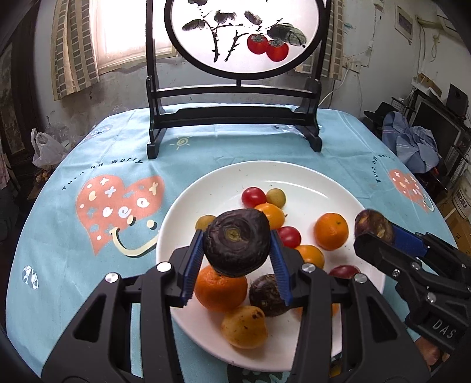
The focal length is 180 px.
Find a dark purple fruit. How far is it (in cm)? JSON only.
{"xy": [236, 239], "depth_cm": 10.6}
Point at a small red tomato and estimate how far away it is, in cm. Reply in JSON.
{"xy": [252, 196], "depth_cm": 21.8}
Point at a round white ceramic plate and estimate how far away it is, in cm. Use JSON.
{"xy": [313, 194], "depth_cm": 24.3}
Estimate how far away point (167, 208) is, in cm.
22.6
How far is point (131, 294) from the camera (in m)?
0.061
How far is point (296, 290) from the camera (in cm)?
6.6
